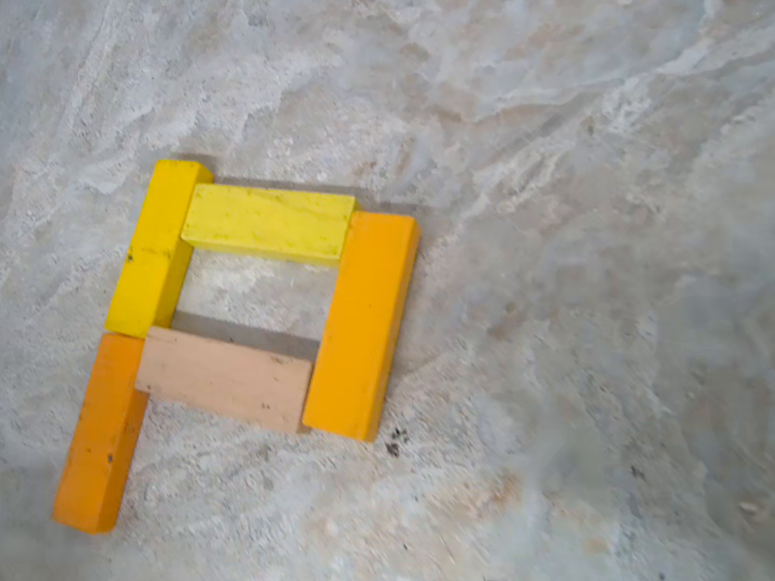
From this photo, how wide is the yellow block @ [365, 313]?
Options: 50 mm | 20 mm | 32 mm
32 mm
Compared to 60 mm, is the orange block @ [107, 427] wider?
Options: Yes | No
No
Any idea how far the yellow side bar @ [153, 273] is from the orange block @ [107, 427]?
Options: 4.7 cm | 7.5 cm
7.5 cm
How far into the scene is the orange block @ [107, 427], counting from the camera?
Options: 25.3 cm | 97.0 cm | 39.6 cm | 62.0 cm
25.3 cm
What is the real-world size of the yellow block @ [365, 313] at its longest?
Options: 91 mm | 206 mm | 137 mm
91 mm
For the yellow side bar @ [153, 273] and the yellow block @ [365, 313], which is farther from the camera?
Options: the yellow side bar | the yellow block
the yellow side bar
